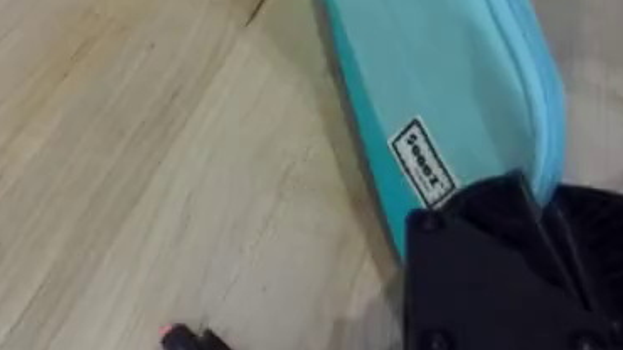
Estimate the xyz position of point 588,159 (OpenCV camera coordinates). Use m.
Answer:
(0.140, -0.008, 0.296)

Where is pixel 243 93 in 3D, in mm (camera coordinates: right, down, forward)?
(-31, -39, 294)

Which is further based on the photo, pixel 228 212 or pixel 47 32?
pixel 47 32

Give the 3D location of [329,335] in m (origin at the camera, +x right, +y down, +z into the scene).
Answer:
(0.007, 0.061, 0.238)

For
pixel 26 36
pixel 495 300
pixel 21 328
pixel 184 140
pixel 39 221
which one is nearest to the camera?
pixel 495 300

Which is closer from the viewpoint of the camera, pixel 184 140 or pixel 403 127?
pixel 403 127

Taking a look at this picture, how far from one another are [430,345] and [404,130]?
0.140 metres

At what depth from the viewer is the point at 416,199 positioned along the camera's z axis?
23.2cm

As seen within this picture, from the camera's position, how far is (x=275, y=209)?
0.263m

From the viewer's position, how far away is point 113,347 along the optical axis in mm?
230

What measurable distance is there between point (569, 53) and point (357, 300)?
7.81 inches

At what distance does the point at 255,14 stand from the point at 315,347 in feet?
0.573

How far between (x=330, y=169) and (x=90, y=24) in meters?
0.137

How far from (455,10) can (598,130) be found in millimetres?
138

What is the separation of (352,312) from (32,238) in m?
0.123

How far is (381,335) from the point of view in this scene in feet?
0.786

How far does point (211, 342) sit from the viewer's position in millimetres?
227

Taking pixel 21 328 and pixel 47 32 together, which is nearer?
pixel 21 328

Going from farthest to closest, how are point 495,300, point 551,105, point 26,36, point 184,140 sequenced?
point 26,36 > point 184,140 > point 551,105 > point 495,300

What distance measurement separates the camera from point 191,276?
0.246 meters

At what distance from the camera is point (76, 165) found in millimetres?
266

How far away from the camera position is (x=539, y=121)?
197 mm

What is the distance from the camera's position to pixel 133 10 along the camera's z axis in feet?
1.030
